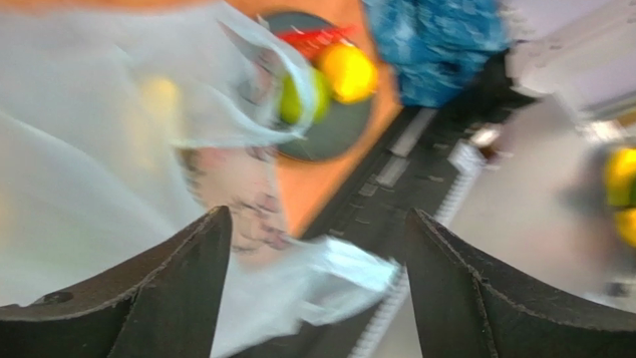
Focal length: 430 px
- Is the spot at pixel <400, 83> nearer to the point the photo was taken from than the spot at pixel <10, 149>?
- nope
- farther from camera: the spot at pixel <286, 181> than the spot at pixel <373, 10>?
- nope
- Checking: how far is the spot at pixel <353, 11> from my camera right now? A rough figure will do. Don't use digits.
- sixty-six centimetres
- Please tell me the depth of the spot at pixel <611, 212> as seen from the camera. A rough figure will do. Don't use digits.
- eighty-two centimetres
- What's the camera depth reading for the spot at pixel <121, 273>? A rough figure will do. Don't use digits.
- nine centimetres
